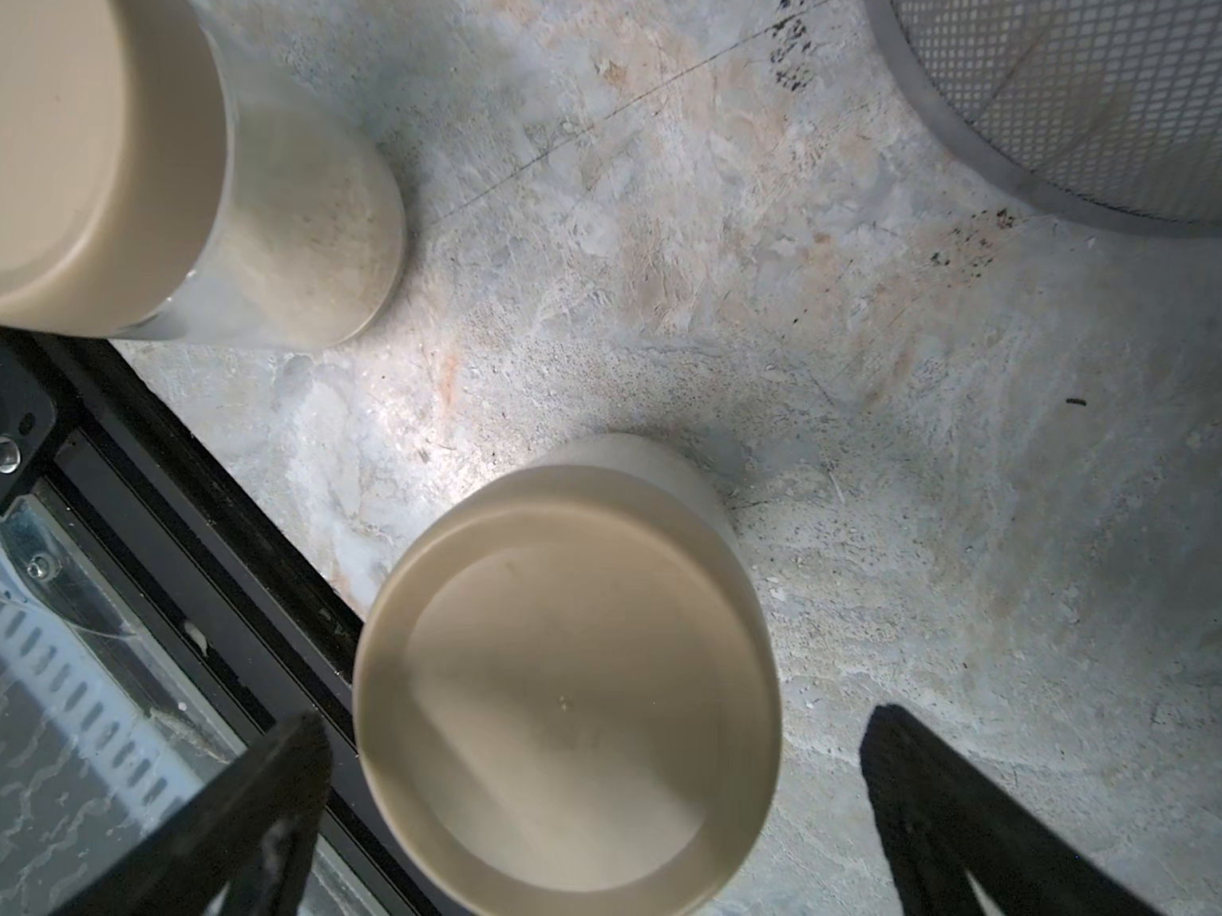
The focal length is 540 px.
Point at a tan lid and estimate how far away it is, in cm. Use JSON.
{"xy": [571, 704], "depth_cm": 9.7}
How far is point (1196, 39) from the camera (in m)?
0.106
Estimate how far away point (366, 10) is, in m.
0.211
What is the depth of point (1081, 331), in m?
0.181
